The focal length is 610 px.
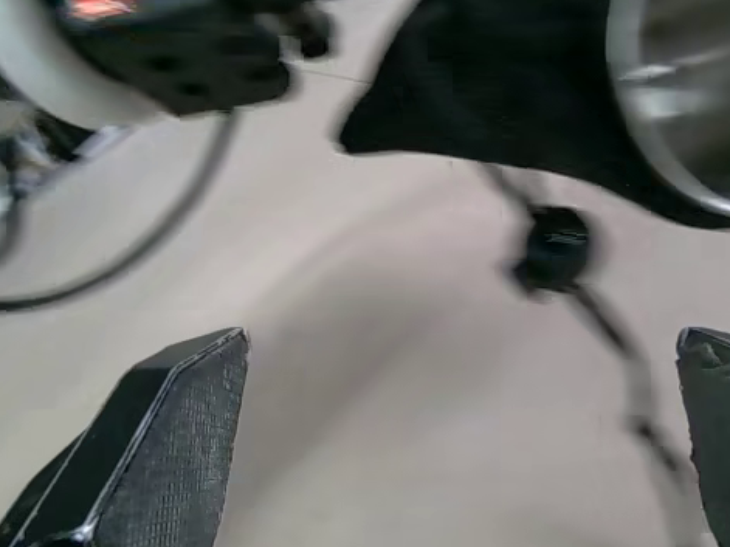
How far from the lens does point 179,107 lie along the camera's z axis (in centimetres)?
13.4

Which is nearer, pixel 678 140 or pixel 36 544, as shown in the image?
pixel 36 544

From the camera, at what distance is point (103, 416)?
70mm

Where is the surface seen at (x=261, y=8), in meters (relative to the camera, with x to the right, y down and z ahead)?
(-0.019, -0.049, 0.113)

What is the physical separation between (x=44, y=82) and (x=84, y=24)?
0.02 metres

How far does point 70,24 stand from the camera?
0.366ft

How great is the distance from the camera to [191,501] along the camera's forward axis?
0.247ft

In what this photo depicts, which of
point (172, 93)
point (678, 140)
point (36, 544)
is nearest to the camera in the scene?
point (36, 544)

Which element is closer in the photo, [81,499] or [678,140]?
[81,499]

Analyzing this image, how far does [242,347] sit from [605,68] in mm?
71

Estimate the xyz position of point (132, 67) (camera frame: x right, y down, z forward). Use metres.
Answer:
(-0.044, -0.039, 0.118)

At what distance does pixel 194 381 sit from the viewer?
0.08m

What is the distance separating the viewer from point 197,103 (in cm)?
13.3

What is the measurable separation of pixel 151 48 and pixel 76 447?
7.6 cm

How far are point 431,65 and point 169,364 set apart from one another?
0.07 m

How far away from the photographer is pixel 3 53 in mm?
116

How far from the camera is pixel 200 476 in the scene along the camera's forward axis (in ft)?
0.26

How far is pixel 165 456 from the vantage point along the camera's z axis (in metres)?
0.07

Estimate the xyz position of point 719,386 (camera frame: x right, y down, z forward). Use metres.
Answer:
(0.050, 0.016, 0.083)

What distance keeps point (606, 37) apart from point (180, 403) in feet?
0.24

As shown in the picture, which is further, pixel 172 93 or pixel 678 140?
pixel 172 93

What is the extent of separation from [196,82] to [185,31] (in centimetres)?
1.9

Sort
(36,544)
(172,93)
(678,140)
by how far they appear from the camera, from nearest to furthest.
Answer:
(36,544), (678,140), (172,93)
